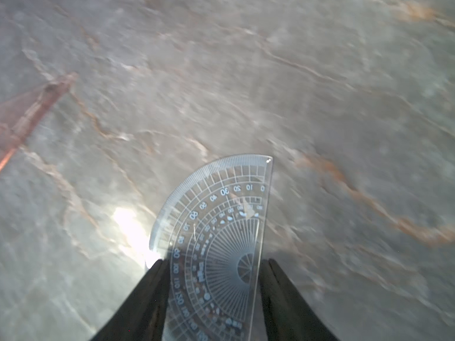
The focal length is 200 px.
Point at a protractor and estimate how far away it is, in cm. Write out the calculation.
Location: (207, 232)
Edges: (150, 239), (260, 253)
Apparent size = sqrt((260 - 150)^2 + (253 - 239)^2) = 111 px
True size: about 5.6 cm
Distance = focal length * true size / apparent size = 200 * 5.6 / 111 = 10.1 cm
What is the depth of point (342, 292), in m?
0.095
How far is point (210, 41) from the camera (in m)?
0.112
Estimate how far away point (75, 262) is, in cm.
10.1
